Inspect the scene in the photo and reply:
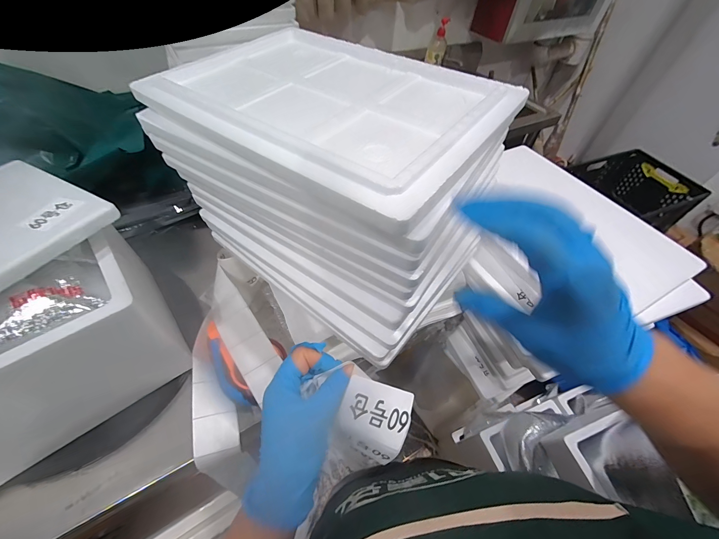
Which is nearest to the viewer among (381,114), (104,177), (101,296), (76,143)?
(381,114)

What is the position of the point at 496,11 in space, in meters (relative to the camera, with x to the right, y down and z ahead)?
(0.580, -1.097, 1.288)

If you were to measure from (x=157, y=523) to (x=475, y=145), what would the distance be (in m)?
1.285

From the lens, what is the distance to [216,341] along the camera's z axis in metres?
0.510

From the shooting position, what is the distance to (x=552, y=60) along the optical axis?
5.671ft

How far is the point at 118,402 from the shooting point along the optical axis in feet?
1.566

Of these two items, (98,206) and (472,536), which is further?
(98,206)

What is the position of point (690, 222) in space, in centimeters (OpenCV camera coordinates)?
(188.6, -26.9, 172.8)

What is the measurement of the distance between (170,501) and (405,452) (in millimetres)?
801

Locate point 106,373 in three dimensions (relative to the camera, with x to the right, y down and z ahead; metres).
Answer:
(-0.373, 0.153, 0.447)

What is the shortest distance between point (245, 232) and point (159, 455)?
36.8cm

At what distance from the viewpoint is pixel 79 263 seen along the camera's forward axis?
1.373ft

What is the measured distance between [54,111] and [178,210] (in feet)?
1.334

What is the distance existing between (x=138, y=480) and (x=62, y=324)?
262 millimetres

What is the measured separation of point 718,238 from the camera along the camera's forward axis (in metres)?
1.093

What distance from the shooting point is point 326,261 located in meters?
0.363

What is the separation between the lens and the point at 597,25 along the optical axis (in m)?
1.539

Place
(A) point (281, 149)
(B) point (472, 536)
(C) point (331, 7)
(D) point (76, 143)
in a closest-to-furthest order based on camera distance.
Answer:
(B) point (472, 536), (A) point (281, 149), (D) point (76, 143), (C) point (331, 7)

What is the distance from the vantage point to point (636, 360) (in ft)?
0.621

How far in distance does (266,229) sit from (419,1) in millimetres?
1351

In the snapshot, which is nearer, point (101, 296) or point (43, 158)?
point (101, 296)

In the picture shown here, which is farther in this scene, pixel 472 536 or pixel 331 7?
pixel 331 7

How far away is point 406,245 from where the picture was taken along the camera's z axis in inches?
10.04
